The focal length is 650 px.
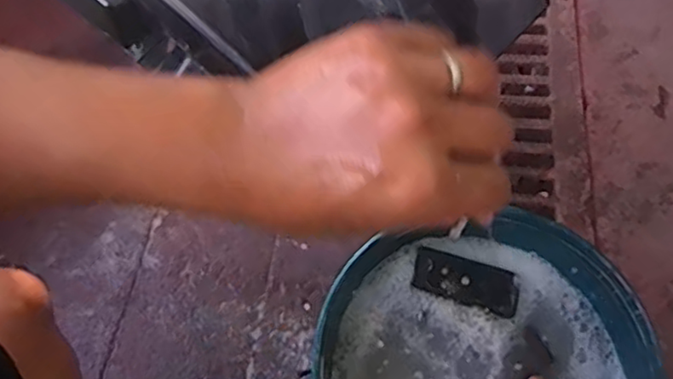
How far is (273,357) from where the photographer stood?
91.3cm

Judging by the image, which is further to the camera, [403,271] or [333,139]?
[403,271]

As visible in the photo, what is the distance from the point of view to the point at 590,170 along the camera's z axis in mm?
1033

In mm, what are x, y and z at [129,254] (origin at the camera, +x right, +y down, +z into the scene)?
(-319, 100, 1020)

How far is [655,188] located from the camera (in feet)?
3.33

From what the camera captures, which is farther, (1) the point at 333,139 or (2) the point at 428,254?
(2) the point at 428,254

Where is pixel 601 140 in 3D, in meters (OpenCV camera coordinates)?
(0.439, -0.080, 1.061)

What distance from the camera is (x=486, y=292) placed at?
25.74 inches

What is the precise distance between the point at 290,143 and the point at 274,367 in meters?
0.69

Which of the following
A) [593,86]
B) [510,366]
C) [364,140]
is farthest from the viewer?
[593,86]

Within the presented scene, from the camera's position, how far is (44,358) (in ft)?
2.14

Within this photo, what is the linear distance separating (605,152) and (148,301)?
2.477 feet

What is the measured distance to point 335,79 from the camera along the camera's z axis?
10.90 inches

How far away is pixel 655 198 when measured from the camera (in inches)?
39.68

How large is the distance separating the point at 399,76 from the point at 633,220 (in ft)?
2.77

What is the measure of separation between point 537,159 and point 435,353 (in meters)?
0.52

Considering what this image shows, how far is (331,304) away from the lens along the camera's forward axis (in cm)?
61.1

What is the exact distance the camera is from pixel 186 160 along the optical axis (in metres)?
0.28

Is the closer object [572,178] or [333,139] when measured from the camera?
[333,139]

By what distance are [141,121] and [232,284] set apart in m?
0.72

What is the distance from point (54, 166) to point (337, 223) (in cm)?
12.4

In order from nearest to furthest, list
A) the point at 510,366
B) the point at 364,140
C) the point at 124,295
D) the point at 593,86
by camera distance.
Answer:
the point at 364,140 < the point at 510,366 < the point at 124,295 < the point at 593,86

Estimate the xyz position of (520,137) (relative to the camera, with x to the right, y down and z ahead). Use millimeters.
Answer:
(313, -89, 1099)
